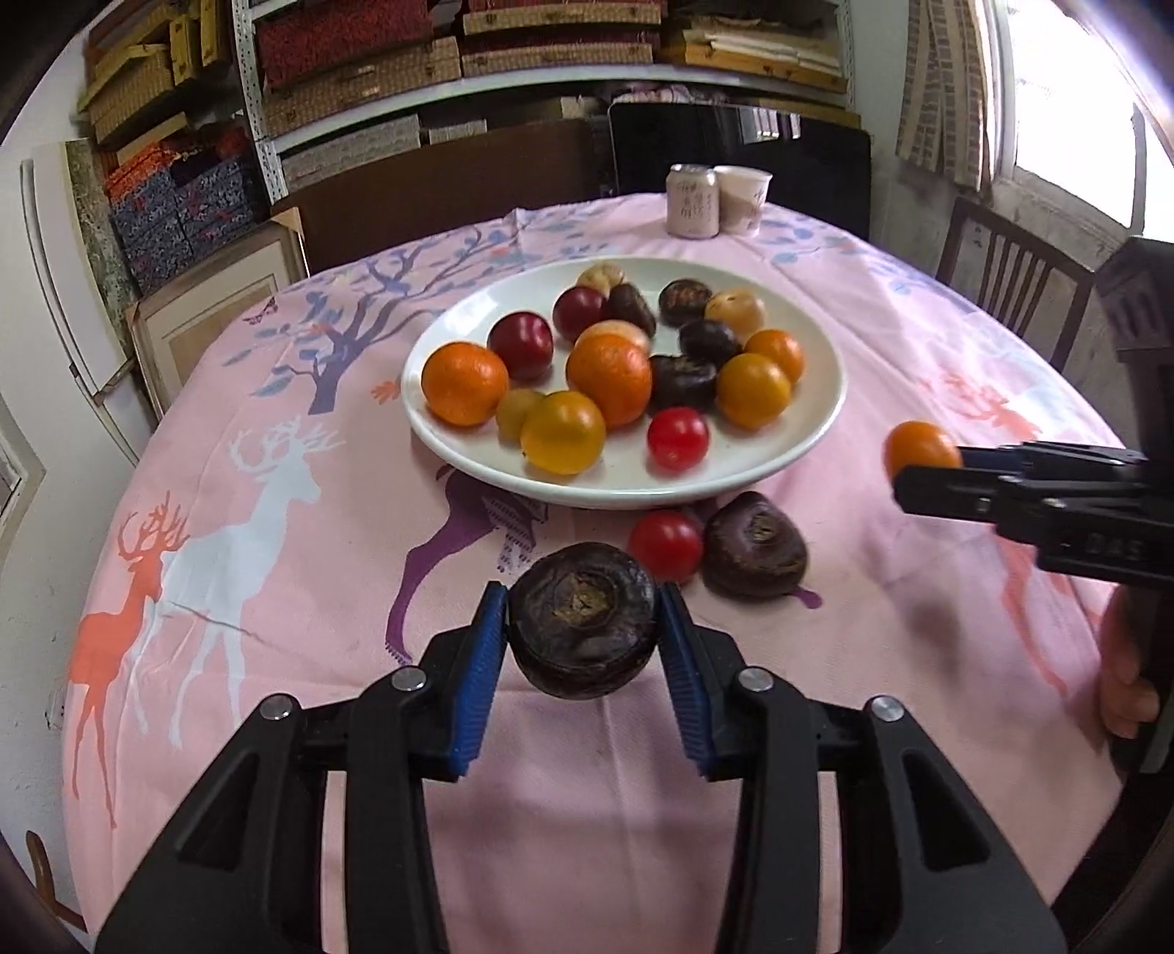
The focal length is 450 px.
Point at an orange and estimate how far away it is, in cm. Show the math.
Location: (462, 379)
Edges: (441, 419), (483, 347)
Size in pixels = √((483 - 441)² + (419 - 347)²) = 83 px
Physical size ≈ 4.3 cm
Distance = focal length · physical size / size in pixels = 450 · 4.3 / 83 = 23.3 cm
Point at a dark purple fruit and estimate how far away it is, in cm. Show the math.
Location: (580, 607)
Edges: (510, 620), (653, 620)
Size in pixels = 653 - 510 = 143 px
Physical size ≈ 3.8 cm
Distance = focal length · physical size / size in pixels = 450 · 3.8 / 143 = 12.0 cm
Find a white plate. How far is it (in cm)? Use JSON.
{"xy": [739, 455], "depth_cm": 21.3}
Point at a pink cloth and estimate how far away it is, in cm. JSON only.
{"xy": [312, 571], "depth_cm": 19.0}
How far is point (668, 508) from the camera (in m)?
0.173
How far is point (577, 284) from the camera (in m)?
0.304
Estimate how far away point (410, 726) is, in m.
0.066
